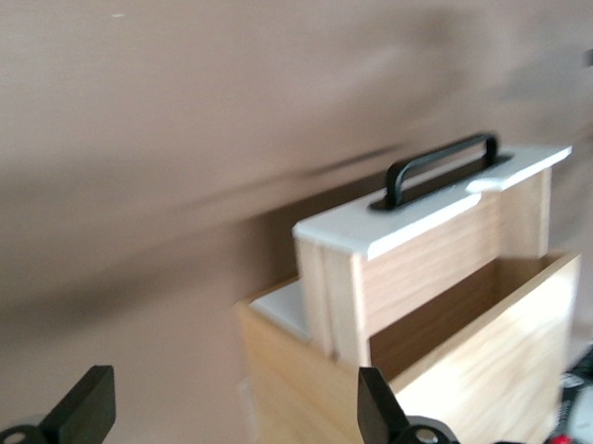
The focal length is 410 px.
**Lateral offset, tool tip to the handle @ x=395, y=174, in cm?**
right 12 cm

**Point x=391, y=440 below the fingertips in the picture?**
yes

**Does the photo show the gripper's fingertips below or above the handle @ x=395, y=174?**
below

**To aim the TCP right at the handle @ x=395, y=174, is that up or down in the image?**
up

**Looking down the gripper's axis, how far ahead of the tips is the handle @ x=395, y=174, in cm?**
19 cm

